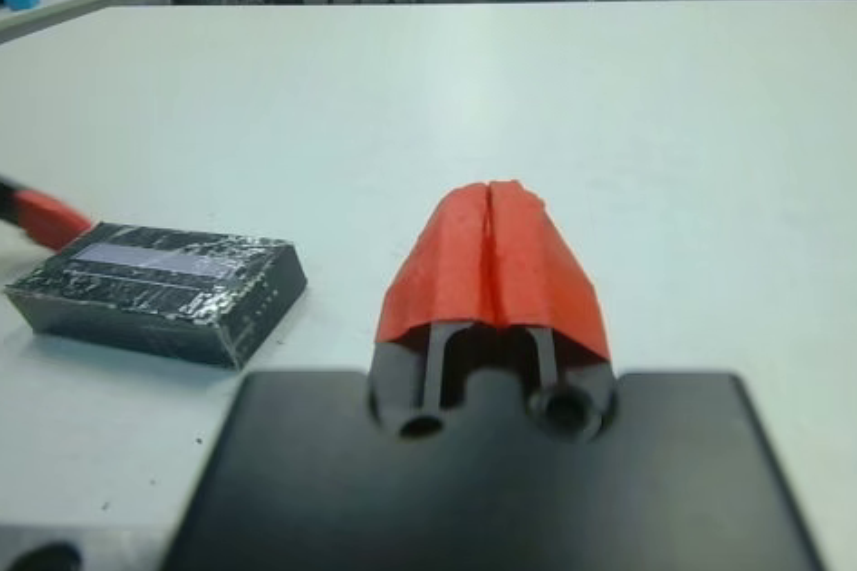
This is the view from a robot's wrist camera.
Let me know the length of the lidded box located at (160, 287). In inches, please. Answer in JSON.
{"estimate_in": 4.8}
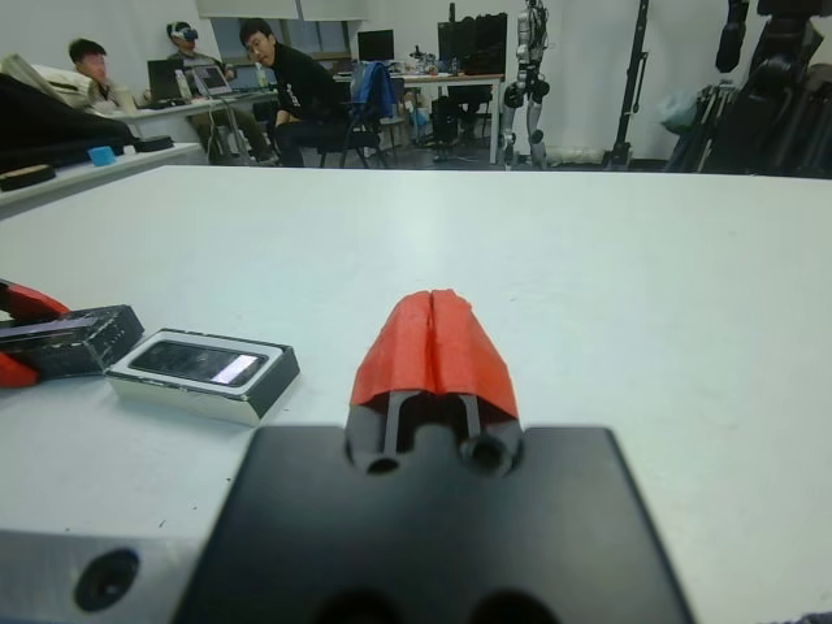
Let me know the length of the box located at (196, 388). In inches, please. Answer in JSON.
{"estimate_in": 4.2}
